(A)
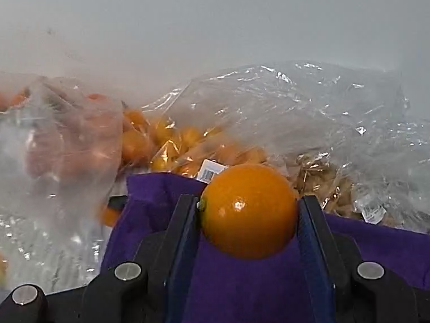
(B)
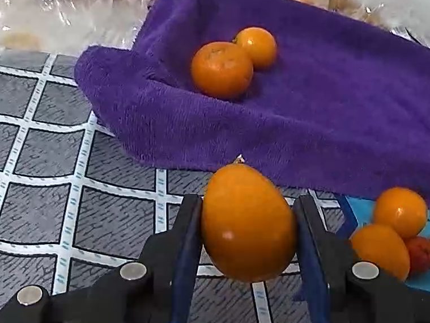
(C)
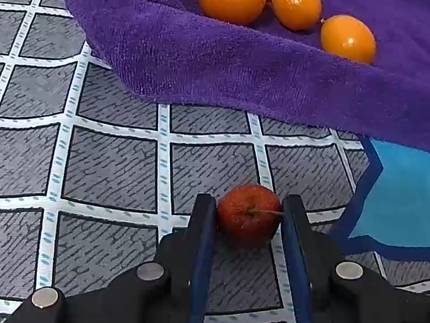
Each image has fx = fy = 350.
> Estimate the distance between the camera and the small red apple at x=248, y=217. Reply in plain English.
Close to 11cm.
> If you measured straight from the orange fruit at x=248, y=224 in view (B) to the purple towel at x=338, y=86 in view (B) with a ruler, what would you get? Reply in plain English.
My estimate is 22cm.
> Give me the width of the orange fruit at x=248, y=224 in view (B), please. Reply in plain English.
roughly 3cm
